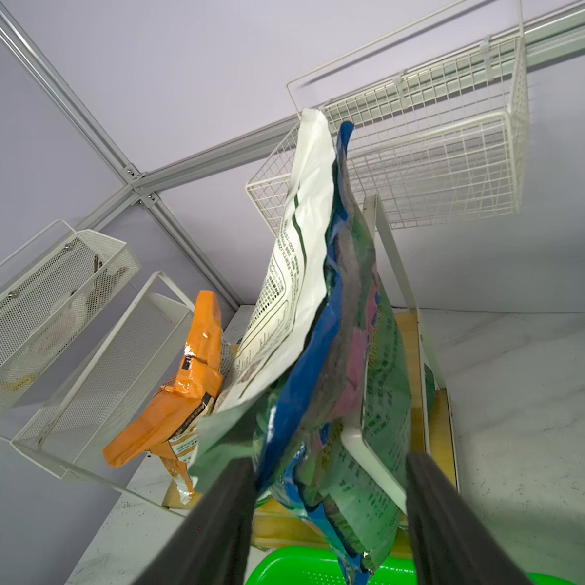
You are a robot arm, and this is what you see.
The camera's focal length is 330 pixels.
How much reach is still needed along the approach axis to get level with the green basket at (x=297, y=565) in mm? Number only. 136
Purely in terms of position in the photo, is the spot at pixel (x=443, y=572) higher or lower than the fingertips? lower
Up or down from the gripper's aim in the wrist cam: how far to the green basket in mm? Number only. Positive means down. 340
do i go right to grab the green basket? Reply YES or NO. NO
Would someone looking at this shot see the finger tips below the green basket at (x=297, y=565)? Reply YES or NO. NO
